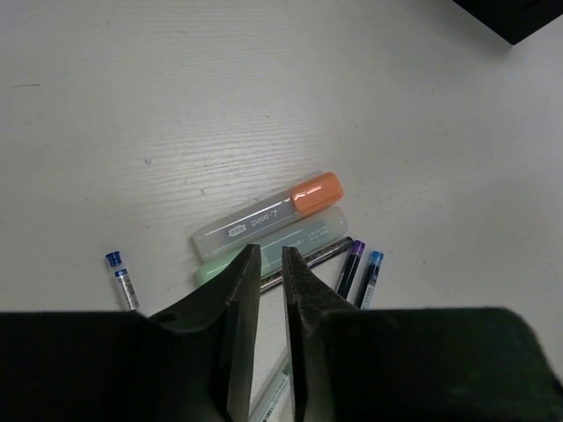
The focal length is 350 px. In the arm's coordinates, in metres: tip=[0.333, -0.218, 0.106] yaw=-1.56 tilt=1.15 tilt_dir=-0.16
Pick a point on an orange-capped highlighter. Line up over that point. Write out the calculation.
Orange-capped highlighter: at (268, 211)
Where the gripper would land: (227, 270)
Error right in the picture: about 0.026 m
Error up in the picture: about 0.041 m
Picture right, in the arm's axes = (cos(yaw), sin(yaw)) = (cos(-1.56), sin(-1.56)) = (0.011, -1.000)
Picture up, in the arm's axes = (-sin(yaw), cos(yaw)) = (1.000, 0.011)
Move = error right * picture right + error up * picture up = 0.026 * (0.011, -1.000) + 0.041 * (1.000, 0.011) = (0.041, -0.026) m
Target = tip + move = (0.333, -0.218) + (0.041, -0.026) = (0.374, -0.244) m
Distance to move = sqrt(0.041^2 + (-0.026)^2) = 0.049 m
Already lined up (within 0.02 m)? 0.049 >= 0.02, so no
